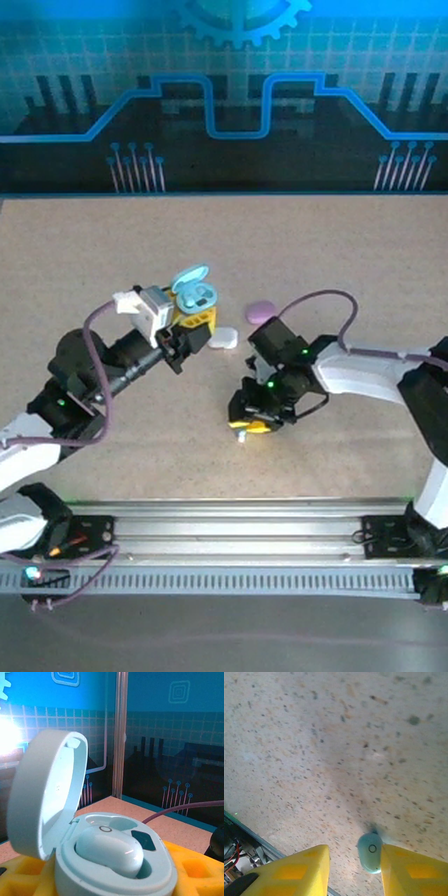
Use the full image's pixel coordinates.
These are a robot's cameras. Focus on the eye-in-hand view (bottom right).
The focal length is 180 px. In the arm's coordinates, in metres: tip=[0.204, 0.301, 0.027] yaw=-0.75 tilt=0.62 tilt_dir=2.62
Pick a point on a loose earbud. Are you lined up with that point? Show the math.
Loose earbud: pixel (370, 853)
Where the gripper would land, going straight down: (368, 836)
Gap right in the picture: about 0.004 m
Gap up in the picture: about -0.007 m
Picture right, in the arm's axes = (cos(yaw), sin(yaw)) = (cos(-0.75), sin(-0.75)) = (0.732, -0.682)
Picture up, in the arm's axes = (-sin(yaw), cos(yaw)) = (0.682, 0.732)
Move = gap right * picture right + gap up * picture up = 0.004 * (0.732, -0.682) + (-0.007) * (0.682, 0.732) = (-0.002, -0.008) m
Target = tip + move = (0.204, 0.301) + (-0.002, -0.008) = (0.202, 0.293) m
Distance to move = sqrt((-0.002)^2 + (-0.008)^2) = 0.008 m
Lined up (within 0.02 m)? 0.008 < 0.02, so yes
